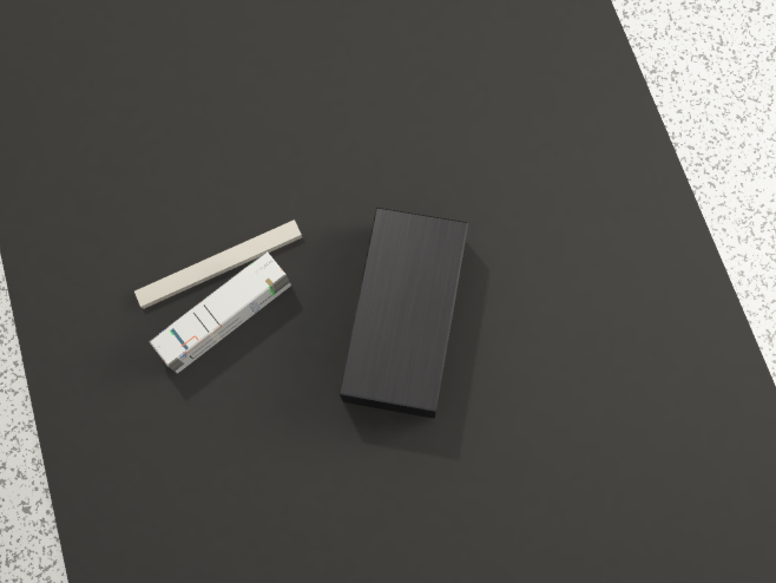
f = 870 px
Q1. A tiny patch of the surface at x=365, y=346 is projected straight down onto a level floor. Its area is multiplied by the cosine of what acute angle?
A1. 0 deg.

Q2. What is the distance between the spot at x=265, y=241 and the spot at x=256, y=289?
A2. 3.7 centimetres.

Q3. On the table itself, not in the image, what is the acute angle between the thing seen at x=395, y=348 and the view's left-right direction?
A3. 80 deg.

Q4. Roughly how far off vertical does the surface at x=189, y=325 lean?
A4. 90 deg.

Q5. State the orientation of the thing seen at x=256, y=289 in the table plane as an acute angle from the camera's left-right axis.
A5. 39 deg.

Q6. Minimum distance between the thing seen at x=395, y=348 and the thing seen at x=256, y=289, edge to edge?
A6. 4.2 centimetres.

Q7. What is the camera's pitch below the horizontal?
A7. 74 deg.

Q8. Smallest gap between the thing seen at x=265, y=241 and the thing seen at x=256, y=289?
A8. 0.7 centimetres.

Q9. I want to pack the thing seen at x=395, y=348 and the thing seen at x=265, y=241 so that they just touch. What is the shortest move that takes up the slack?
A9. 4.2 centimetres.

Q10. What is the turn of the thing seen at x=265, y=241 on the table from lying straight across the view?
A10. 25 deg.

